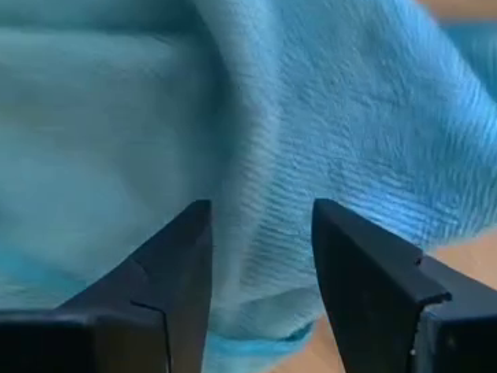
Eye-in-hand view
Right or left: which way to slide the gripper toward the teal-blue microfiber towel located at (75, 61)?
Answer: Left.
How much up or down, in tool terms, separates the jaws' aim from the teal-blue microfiber towel located at (75, 61) in mm?
Answer: 35 millimetres up.
